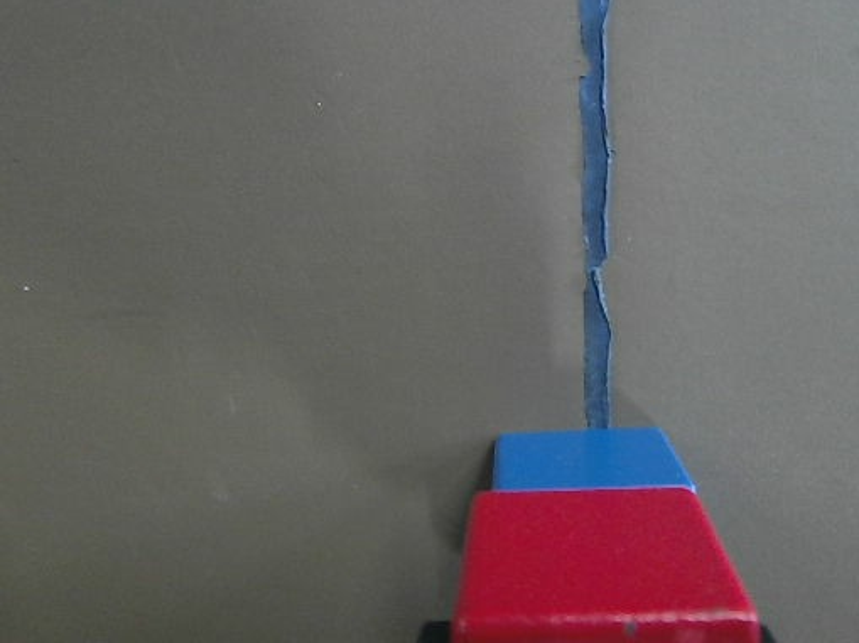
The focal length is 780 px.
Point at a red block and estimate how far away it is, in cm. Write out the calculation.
Position in the image: (620, 566)
Edge pixels: (464, 565), (733, 565)
Size in the image = 733 - 464 = 269 px
True size ~ 5.2 cm
Depth = focal length * true size / size in the image = 780 * 5.2 / 269 = 15.1 cm
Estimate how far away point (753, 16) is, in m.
0.232
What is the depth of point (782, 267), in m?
0.239
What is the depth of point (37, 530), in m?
0.234
